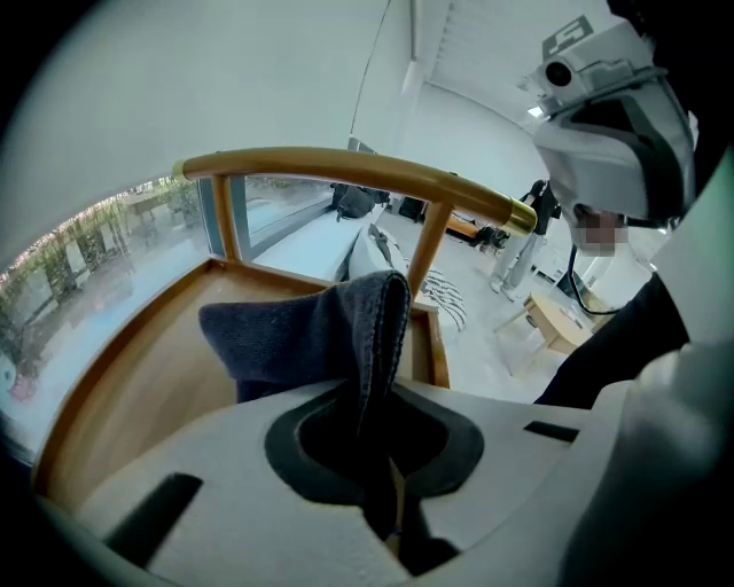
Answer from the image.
Is the spot at (x=447, y=165) further away from the camera than the spot at (x=432, y=250)? True or false?
True.
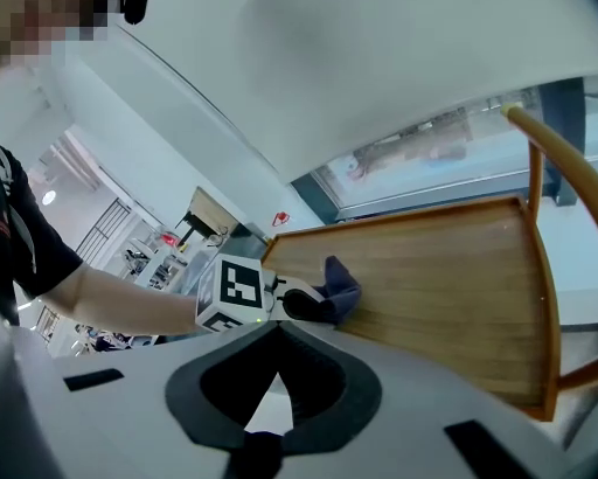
Is the spot at (x=444, y=234) further away from the camera than the spot at (x=262, y=313)? True or false?
True.
